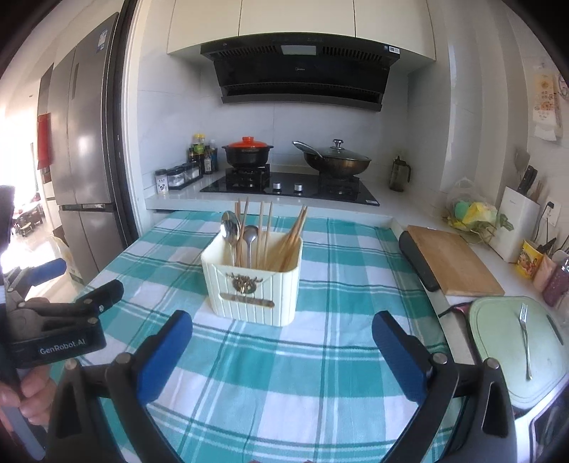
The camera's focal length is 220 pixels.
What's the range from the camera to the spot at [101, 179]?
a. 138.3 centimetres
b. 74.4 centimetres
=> b
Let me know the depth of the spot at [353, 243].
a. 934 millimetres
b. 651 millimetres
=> b
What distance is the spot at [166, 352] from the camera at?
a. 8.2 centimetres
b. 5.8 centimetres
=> a
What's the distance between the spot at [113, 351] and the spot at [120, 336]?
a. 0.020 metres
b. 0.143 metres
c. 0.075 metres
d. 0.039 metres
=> d
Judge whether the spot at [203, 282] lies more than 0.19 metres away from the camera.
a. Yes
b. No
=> a
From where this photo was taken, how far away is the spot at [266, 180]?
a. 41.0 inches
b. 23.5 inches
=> a
